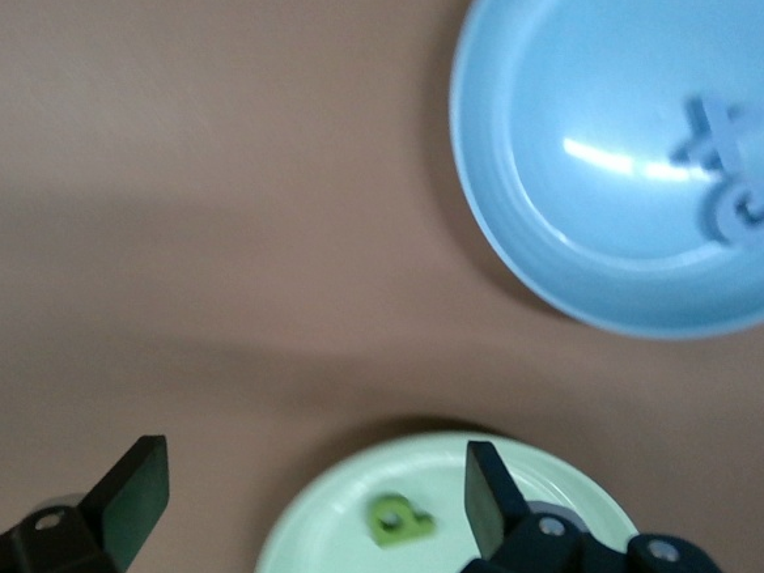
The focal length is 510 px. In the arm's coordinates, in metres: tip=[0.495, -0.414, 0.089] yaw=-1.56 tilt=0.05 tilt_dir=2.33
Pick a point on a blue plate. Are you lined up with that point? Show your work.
Blue plate: at (555, 213)
Where the gripper would land: (335, 372)
Error right in the image ≈ 0.106 m
Error up in the image ≈ 0.079 m
Image right, in the arm's axes = (cos(yaw), sin(yaw)) = (cos(-1.56), sin(-1.56)) = (0.011, -1.000)
Image up, in the arm's axes = (-sin(yaw), cos(yaw)) = (1.000, 0.011)
Move = error right × image right + error up × image up = 0.106 × (0.011, -1.000) + 0.079 × (1.000, 0.011) = (0.080, -0.105) m
Target = tip + move = (0.495, -0.414) + (0.080, -0.105) = (0.575, -0.519) m
Distance to move = √(0.080² + (-0.105)²) = 0.132 m
Lined up (within 0.02 m)? 0.132 ≥ 0.02, so no
